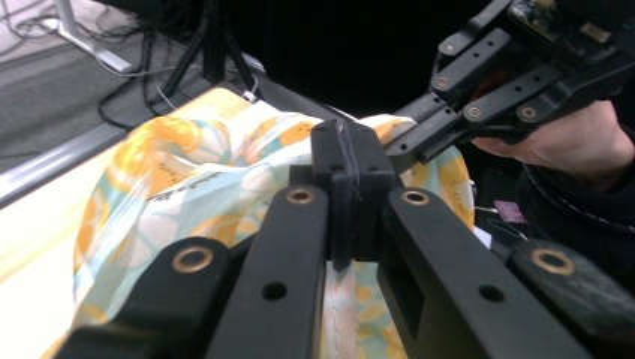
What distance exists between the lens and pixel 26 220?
1.306ft

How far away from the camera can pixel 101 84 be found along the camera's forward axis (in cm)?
147.2

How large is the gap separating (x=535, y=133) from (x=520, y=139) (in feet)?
0.12

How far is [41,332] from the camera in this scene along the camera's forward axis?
0.32 meters

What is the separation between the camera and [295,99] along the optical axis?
1.66 m

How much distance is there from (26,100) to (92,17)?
0.74m

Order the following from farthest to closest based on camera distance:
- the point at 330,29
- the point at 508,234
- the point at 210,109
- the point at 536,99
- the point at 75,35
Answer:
1. the point at 75,35
2. the point at 330,29
3. the point at 508,234
4. the point at 210,109
5. the point at 536,99

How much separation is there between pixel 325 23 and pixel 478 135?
1.26 metres

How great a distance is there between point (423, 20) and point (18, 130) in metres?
1.50

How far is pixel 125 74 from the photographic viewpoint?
153.6 centimetres

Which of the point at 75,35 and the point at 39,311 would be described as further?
the point at 75,35

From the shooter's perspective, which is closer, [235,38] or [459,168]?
[459,168]

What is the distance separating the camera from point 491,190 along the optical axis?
3.456ft

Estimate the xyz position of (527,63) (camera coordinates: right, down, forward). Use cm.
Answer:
(11.3, -6.2, 17.3)

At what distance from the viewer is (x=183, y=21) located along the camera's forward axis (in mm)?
1819

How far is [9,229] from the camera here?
0.39m

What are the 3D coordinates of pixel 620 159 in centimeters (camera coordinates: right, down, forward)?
(21.2, -1.4, 22.6)
